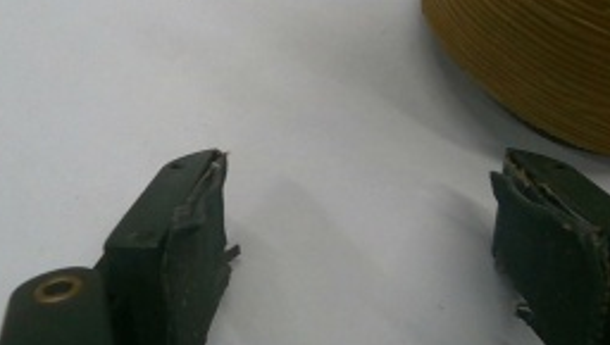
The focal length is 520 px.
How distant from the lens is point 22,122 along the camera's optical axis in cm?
12.7

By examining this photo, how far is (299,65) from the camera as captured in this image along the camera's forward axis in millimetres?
134

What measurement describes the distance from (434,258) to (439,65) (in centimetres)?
5.2

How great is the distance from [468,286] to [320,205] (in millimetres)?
35

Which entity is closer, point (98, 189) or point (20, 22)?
point (98, 189)

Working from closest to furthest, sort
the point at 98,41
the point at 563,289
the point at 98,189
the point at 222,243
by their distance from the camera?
the point at 563,289 < the point at 222,243 < the point at 98,189 < the point at 98,41

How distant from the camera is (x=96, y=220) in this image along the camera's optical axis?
114mm

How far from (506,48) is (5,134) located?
0.382 feet

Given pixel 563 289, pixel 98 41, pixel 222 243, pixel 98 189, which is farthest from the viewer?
pixel 98 41

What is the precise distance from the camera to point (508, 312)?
101mm

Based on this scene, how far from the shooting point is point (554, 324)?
73 mm

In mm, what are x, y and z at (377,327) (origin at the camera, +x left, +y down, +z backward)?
(-14, 30, -100)

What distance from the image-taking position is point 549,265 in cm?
7.3

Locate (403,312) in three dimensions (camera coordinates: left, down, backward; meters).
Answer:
(-0.019, 0.027, -0.102)

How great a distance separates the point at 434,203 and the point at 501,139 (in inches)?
0.95

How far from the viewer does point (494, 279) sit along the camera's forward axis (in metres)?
0.104

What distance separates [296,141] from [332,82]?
0.065 feet

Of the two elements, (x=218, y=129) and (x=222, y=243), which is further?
(x=218, y=129)

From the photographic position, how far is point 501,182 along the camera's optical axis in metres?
0.086

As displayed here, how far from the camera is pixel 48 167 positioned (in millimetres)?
121

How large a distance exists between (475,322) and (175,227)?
6.3 centimetres

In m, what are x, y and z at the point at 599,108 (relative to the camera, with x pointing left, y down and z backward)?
(-0.058, -0.013, -0.100)

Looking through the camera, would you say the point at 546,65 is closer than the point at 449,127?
Yes
